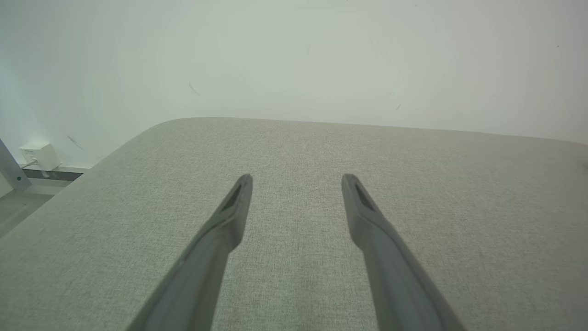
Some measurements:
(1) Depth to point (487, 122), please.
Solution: About 63.8 centimetres.
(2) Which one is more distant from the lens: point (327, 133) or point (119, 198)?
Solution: Point (327, 133).
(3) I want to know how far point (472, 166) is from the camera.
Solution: About 32.3 centimetres.
